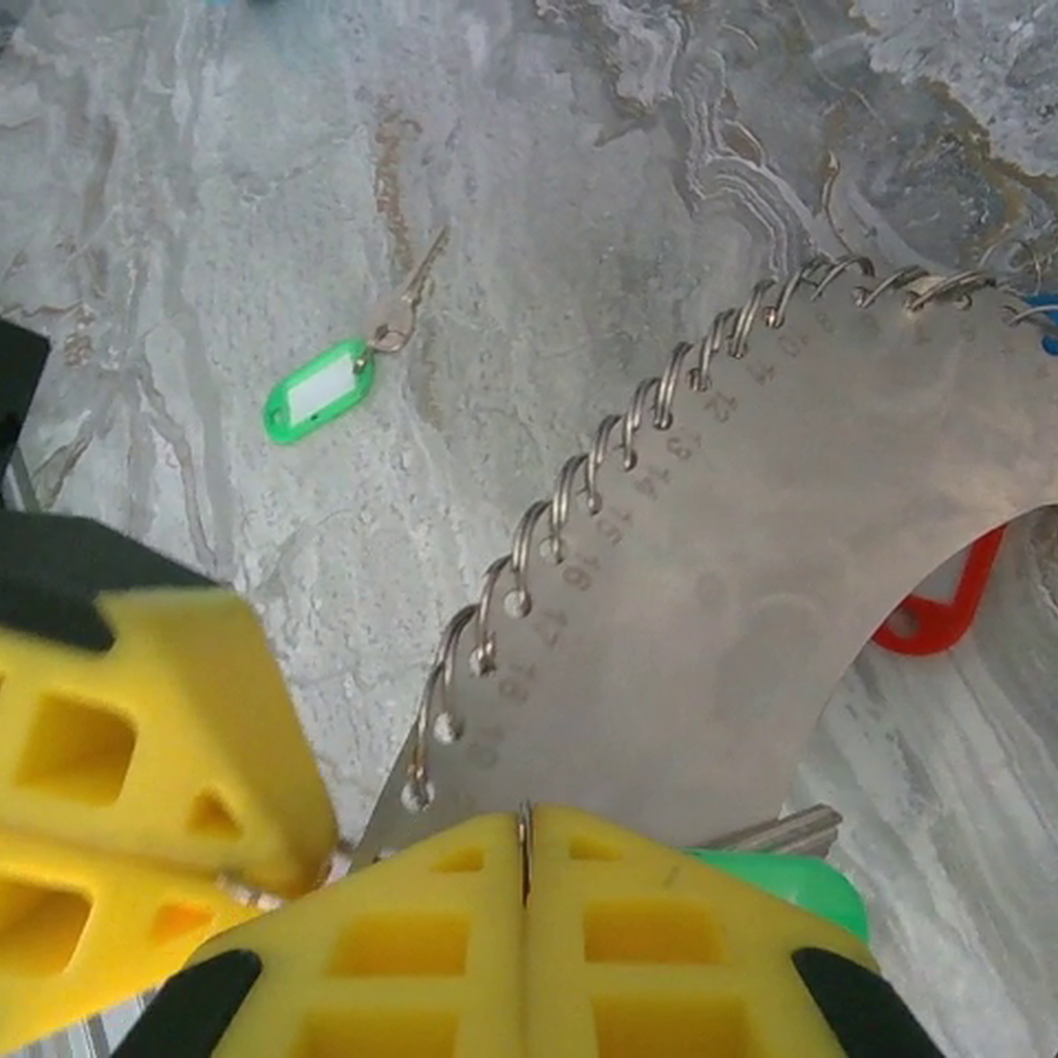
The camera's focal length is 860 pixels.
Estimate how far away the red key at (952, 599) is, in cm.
15.9
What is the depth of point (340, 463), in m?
0.27
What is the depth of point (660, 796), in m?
0.12
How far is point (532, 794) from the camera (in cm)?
11.6
